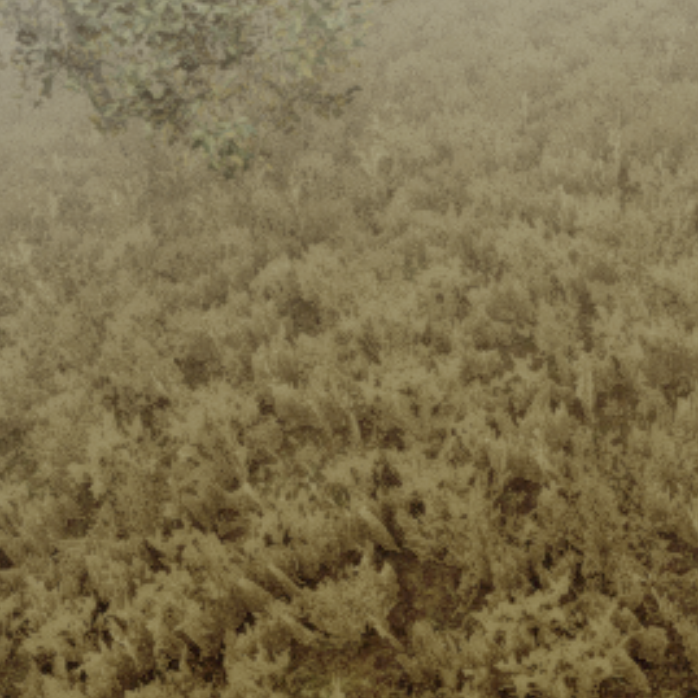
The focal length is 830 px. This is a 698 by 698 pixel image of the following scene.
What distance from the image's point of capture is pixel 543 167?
7.65m

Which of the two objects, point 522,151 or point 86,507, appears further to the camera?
point 522,151

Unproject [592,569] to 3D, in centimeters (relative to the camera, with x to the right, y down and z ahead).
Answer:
(122, 104, 460)

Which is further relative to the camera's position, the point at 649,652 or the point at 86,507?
the point at 86,507

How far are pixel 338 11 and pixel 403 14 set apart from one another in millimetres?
3730

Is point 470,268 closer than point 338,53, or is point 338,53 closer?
point 470,268

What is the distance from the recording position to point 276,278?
7.23 meters

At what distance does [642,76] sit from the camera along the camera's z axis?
776 centimetres

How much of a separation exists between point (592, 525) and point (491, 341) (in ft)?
6.47

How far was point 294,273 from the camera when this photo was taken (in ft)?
23.8

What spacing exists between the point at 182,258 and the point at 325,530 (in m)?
4.16

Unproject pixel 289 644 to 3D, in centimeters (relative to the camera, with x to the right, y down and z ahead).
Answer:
(-34, 155, 504)

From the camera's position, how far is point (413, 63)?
9.45 m

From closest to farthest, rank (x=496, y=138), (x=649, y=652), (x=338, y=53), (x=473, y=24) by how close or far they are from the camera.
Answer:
(x=649, y=652), (x=338, y=53), (x=496, y=138), (x=473, y=24)

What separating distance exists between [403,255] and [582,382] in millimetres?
2097

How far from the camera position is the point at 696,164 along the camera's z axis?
22.0 feet

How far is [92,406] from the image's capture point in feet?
22.0

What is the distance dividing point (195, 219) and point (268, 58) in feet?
5.68

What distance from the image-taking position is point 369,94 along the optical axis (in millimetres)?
9156

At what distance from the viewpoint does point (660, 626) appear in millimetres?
4584

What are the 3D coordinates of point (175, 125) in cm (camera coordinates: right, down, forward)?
(-171, -222, 781)

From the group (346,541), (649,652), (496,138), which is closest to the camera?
(649,652)

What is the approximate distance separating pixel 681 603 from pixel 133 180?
6.74m
